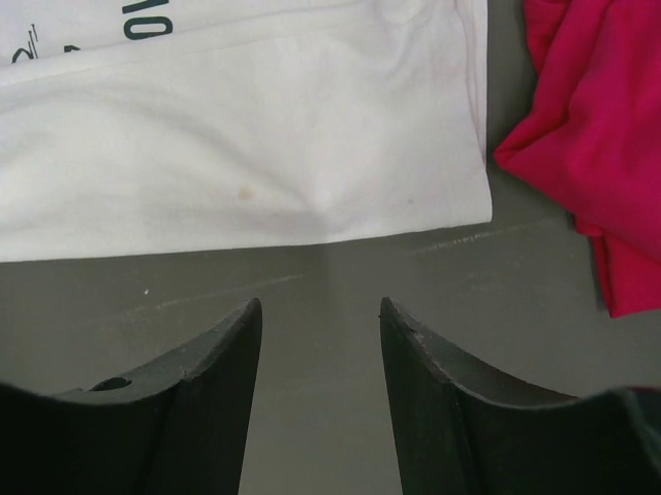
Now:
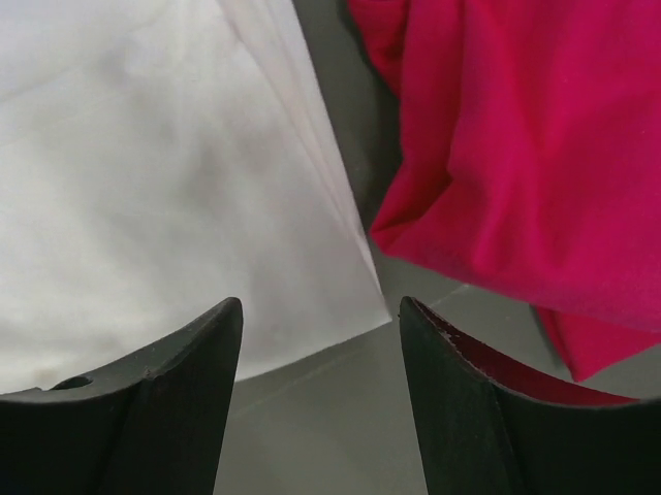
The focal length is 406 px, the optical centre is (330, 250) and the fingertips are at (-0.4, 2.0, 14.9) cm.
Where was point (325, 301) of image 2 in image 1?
[448, 192]
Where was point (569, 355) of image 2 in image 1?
[612, 293]
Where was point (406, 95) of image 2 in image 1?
[547, 66]
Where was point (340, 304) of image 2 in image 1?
[457, 196]
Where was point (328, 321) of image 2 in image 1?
[447, 206]
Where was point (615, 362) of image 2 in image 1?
[648, 309]
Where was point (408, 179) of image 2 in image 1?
[532, 120]
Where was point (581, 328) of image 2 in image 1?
[628, 269]
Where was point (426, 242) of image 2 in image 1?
[534, 159]
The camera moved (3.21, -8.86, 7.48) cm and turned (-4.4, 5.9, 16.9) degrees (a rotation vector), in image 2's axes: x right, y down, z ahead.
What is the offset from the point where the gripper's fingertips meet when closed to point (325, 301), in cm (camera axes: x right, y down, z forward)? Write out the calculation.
In image 1: (448, 192)
Lens distortion: small
With the camera's turn undone = (448, 192) rotated by (4.4, -5.9, -16.9) degrees = (380, 136)
Disparity in y = 136 - 301 = -165 px
Pixels from centre = 136 - 250 = -114 px
Depth = (focal length * move down - pixels from centre * move ahead) / disparity = (406 * (-8.86) - (-114) * 7.48) / (-165) = (-3597.16 - (-852.72)) / (-165) = -2744.44 / (-165) = 16.6 cm
Right of the camera = (x - centre x) * depth / focal length = (325 - 330) * 16.6 / 406 = -0.2 cm
Down from the camera = (y - centre y) * depth / focal length = (301 - 250) * 16.6 / 406 = 2.1 cm
From the fingertips = (right, down, depth) - fingertips = (-0.2, 2.1, 16.6) - (-0.4, 2.0, 14.9) = (0.2, 0.1, 1.7) cm
Would the fingertips close on that exact spot? maybe
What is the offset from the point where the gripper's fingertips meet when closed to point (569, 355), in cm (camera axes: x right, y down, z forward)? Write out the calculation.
In image 1: (612, 293)
Lens distortion: small
With the camera's turn undone = (612, 293) rotated by (4.4, -5.9, -16.9) degrees = (551, 188)
Disparity in y = 188 - 355 = -167 px
Pixels from centre = 188 - 250 = -62 px
Depth = (focal length * move down - pixels from centre * move ahead) / disparity = (406 * (-8.86) - (-62) * 7.48) / (-167) = (-3597.16 - (-463.76)) / (-167) = -3133.4 / (-167) = 18.8 cm
Right of the camera = (x - centre x) * depth / focal length = (569 - 330) * 18.8 / 406 = 11.1 cm
Down from the camera = (y - centre y) * depth / focal length = (355 - 250) * 18.8 / 406 = 4.9 cm
From the fingertips = (right, down, depth) - fingertips = (11.1, 4.9, 18.8) - (-0.4, 2.0, 14.9) = (11.5, 2.9, 3.9) cm
Would the fingertips close on that exact spot? no
